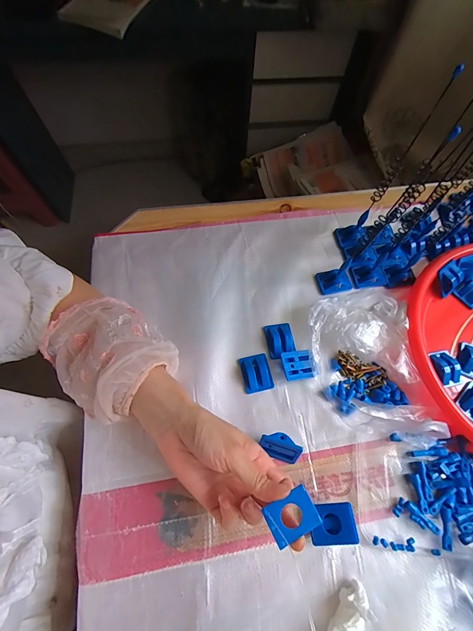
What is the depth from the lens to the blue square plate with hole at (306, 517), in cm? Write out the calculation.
Edge pixels: (269, 529), (313, 504)
Real size across the line of sight ~ 4.2 cm
Size in pixels = sqrt((313 - 269)**2 + (529 - 504)**2) = 51 px
Focal length ~ 300 px
Distance from the camera = focal length * real size / size in pixels = 300 * 4.2 / 51 = 24.7 cm
